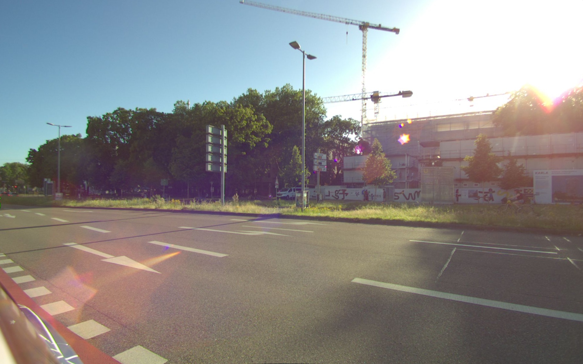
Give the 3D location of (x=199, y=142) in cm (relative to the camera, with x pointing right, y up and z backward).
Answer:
(-1408, 609, -4886)

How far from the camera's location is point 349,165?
2457 inches

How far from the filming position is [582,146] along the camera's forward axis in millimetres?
35721

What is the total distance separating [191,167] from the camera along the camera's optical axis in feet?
146

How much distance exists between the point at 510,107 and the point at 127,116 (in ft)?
248

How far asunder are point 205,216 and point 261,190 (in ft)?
205

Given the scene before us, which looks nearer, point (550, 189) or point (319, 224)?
point (319, 224)

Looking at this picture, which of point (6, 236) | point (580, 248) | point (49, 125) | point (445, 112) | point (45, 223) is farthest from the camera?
point (445, 112)

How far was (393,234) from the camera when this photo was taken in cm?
918

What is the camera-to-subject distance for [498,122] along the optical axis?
64.1 m

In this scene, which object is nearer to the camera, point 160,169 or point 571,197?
point 571,197

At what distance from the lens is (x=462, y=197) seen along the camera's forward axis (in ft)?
135

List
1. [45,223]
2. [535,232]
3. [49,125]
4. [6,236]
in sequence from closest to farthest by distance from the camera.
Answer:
[535,232] < [6,236] < [45,223] < [49,125]

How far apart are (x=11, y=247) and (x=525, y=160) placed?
48.8 metres

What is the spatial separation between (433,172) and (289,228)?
96.5 feet

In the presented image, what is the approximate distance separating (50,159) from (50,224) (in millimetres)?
78644

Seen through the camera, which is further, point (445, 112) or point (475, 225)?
point (445, 112)

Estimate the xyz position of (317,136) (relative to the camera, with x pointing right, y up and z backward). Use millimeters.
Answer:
(7276, 10229, -71762)

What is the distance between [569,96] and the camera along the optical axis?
1656 inches

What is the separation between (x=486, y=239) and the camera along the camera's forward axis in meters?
8.17

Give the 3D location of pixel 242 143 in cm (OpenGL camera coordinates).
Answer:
(-672, 562, -4612)

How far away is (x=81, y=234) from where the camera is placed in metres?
10.2

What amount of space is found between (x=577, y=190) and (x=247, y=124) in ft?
155
